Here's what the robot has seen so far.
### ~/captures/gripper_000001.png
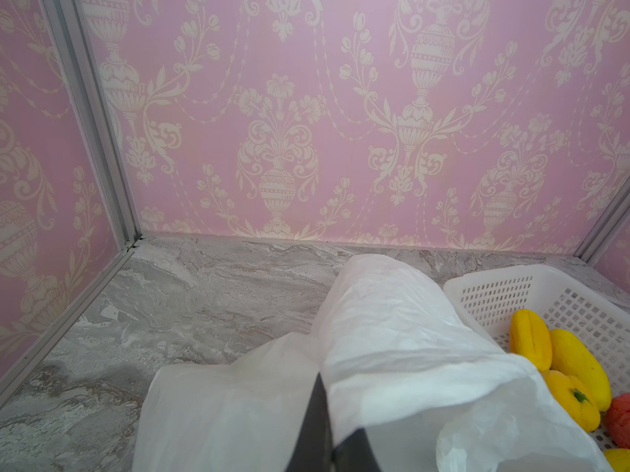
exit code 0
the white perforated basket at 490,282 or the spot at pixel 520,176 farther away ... spot at pixel 520,176
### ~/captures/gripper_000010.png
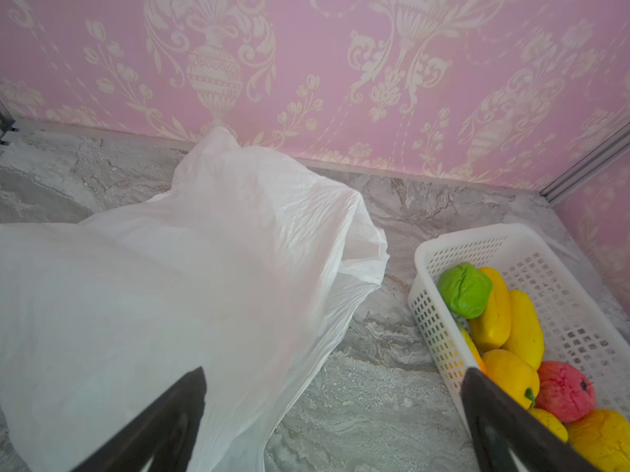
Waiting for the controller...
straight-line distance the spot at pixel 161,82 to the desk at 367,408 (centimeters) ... 53
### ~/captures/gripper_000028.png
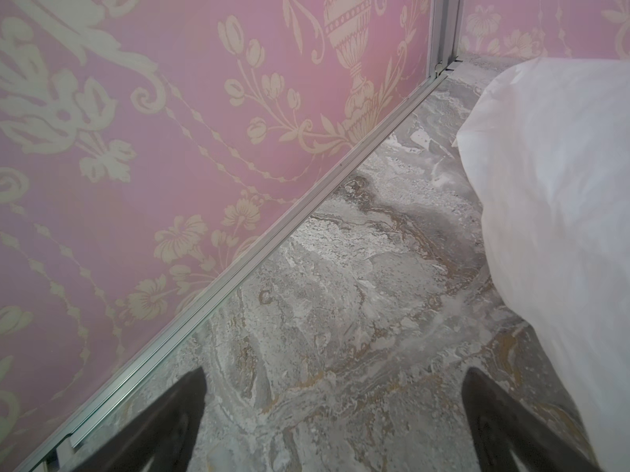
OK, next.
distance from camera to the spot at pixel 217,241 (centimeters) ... 30
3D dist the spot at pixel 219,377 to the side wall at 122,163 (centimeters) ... 17
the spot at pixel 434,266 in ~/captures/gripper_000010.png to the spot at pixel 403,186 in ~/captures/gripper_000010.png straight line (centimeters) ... 23
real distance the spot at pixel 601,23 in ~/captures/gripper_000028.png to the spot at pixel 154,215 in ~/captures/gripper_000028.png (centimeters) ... 54
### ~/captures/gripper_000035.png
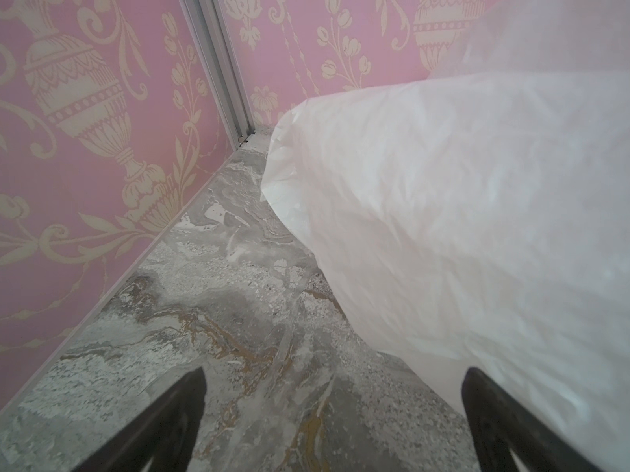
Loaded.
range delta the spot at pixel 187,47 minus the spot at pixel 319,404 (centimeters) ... 22
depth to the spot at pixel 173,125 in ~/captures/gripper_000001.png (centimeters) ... 53
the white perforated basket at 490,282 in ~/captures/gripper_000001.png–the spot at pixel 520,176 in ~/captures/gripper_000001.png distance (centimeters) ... 33
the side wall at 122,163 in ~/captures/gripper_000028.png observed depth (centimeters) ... 21
